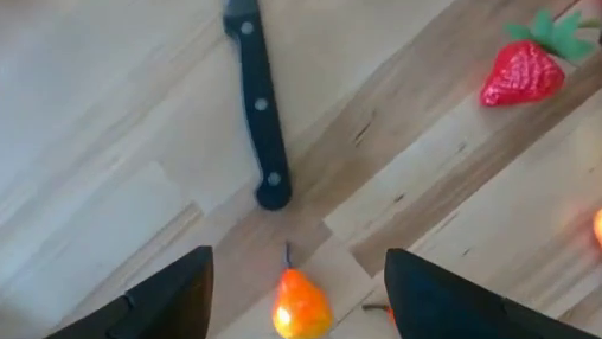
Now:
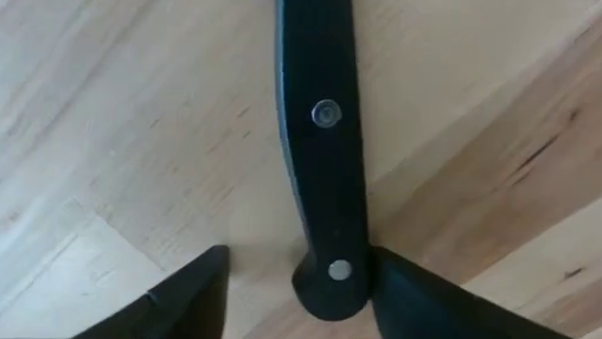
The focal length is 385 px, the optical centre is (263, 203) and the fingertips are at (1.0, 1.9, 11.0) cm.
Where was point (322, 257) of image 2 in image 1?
[266, 174]
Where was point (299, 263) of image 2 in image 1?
[254, 188]
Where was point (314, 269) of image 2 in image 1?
[262, 182]
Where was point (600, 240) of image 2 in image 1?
[407, 179]
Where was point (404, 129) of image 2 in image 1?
[299, 118]
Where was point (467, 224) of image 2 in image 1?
[336, 168]
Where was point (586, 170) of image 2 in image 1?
[388, 140]
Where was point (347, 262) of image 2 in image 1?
[277, 174]
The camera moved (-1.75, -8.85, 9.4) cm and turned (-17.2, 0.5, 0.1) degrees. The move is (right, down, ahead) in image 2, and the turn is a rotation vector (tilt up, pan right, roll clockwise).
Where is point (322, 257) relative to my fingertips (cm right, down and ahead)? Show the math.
Match in image 1: (266, 174)
Lens distortion: small
Without the rotation = (266, 174) rotated by (17.2, -0.5, -0.1) degrees = (263, 51)
Parallax in y = 51 - 257 = -206 px
Pixels from centre = 51 - 203 = -152 px
Depth = (focal length * move down - pixels from centre * move ahead) / parallax = (385 * (-8.85) - (-152) * 9.4) / (-206) = (-3407.25 - (-1428.8)) / (-206) = -1978.45 / (-206) = 9.6 cm
Right of the camera = (x - centre x) * depth / focal length = (322 - 263) * 9.6 / 385 = 1.5 cm
Down from the camera = (y - centre y) * depth / focal length = (257 - 203) * 9.6 / 385 = 1.3 cm
Offset = (right, down, depth) - fingertips = (1.5, 1.3, 9.6) - (1.0, 1.9, 11.0) = (0.5, -0.6, -1.4) cm
Would closing now pinch that exact spot? yes
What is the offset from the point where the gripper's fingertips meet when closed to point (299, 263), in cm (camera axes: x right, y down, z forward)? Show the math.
Match in image 1: (254, 188)
Lens distortion: small
Without the rotation = (254, 188) rotated by (17.2, -0.5, -0.1) degrees = (250, 67)
Parallax in y = 67 - 263 = -196 px
Pixels from centre = 67 - 203 = -136 px
Depth = (focal length * move down - pixels from centre * move ahead) / parallax = (385 * (-8.85) - (-136) * 9.4) / (-196) = (-3407.25 - (-1278.4)) / (-196) = -2128.85 / (-196) = 10.9 cm
Right of the camera = (x - centre x) * depth / focal length = (299 - 263) * 10.9 / 385 = 1.0 cm
Down from the camera = (y - centre y) * depth / focal length = (263 - 203) * 10.9 / 385 = 1.7 cm
Offset = (right, down, depth) - fingertips = (1.0, 1.7, 10.9) - (1.0, 1.9, 11.0) = (0.0, -0.2, -0.1) cm
Would closing now pinch that exact spot? yes
